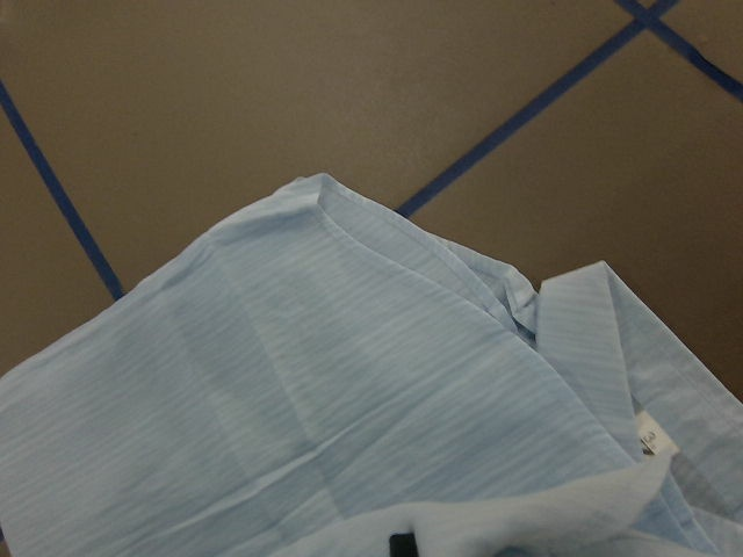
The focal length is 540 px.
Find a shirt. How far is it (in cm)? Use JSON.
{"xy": [291, 396], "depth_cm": 32.4}
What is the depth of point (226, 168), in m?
0.381
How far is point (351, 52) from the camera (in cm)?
38.9
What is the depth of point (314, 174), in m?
0.366
